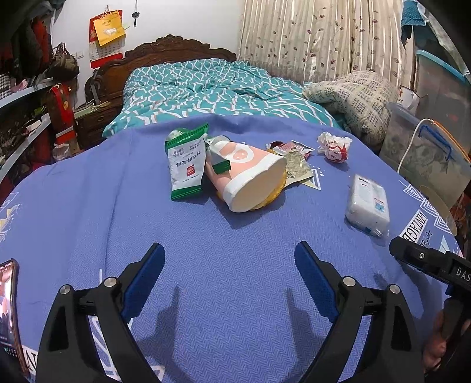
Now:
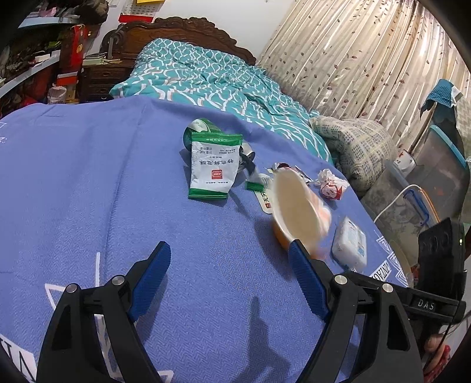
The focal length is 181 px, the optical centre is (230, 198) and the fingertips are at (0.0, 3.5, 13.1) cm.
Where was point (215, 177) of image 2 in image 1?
[190, 173]
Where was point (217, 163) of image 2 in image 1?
[189, 160]
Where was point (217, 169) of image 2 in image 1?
[190, 166]
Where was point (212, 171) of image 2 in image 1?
[186, 169]
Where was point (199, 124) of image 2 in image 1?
[174, 134]
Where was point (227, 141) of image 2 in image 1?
[193, 136]
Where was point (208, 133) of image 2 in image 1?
[179, 137]
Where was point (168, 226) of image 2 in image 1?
[155, 234]
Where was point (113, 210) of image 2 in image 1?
[109, 233]
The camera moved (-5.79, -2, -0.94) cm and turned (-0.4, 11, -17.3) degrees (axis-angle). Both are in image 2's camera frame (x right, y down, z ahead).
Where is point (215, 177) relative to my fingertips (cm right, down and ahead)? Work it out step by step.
Match in image 1: (190, 173)
Lens distortion: small
Without the rotation = (190, 173) rotated by (0.4, -11, 17.3) degrees = (162, 153)
Shift in x = 162 - 215 = -53 px
Pixels from centre = 162 - 230 = -68 px
Depth = (focal length × move right - pixels from centre × move ahead) / shift = (181 × (-5.79) - (-68) × (-0.94)) / (-53) = (-1047.99 - 63.92) / (-53) = -1111.91 / (-53) = 21.0 cm
Right of the camera = (x - centre x) × depth / focal length = (215 - 230) × 21.0 / 181 = -1.7 cm
Down from the camera = (y - centre y) × depth / focal length = (177 - 198) × 21.0 / 181 = -2.4 cm
Offset = (right, down, depth) - fingertips = (-1.7, -2.4, 21.0) - (0.0, 3.5, 13.1) = (-1.7, -5.9, 7.9) cm
If I closed now, would that point be between the fingertips? no
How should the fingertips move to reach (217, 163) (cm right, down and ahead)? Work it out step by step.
Match in image 1: (189, 160)
Lens distortion: small
Without the rotation = (189, 160) rotated by (0.4, -11, 17.3) degrees = (165, 140)
Shift in x = 165 - 217 = -52 px
Pixels from centre = 165 - 230 = -65 px
Depth = (focal length × move right - pixels from centre × move ahead) / shift = (181 × (-5.79) - (-65) × (-0.94)) / (-52) = (-1047.99 - 61.1) / (-52) = -1109.09 / (-52) = 21.3 cm
Right of the camera = (x - centre x) × depth / focal length = (217 - 230) × 21.3 / 181 = -1.5 cm
Down from the camera = (y - centre y) × depth / focal length = (163 - 198) × 21.3 / 181 = -4.1 cm
Offset = (right, down, depth) - fingertips = (-1.5, -4.1, 21.3) - (0.0, 3.5, 13.1) = (-1.5, -7.6, 8.2) cm
If I closed now, would that point be between the fingertips? no
